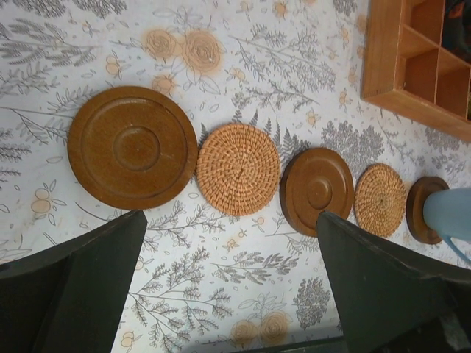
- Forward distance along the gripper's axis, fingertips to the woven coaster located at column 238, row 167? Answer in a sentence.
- The forward distance from the fingertips along the gripper's pointing direction to the woven coaster located at column 238, row 167 is 12.0 centimeters.
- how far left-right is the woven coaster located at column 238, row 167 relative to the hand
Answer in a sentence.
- The horizontal offset in the image from the tool tip to the woven coaster located at column 238, row 167 is 0.5 centimeters right.
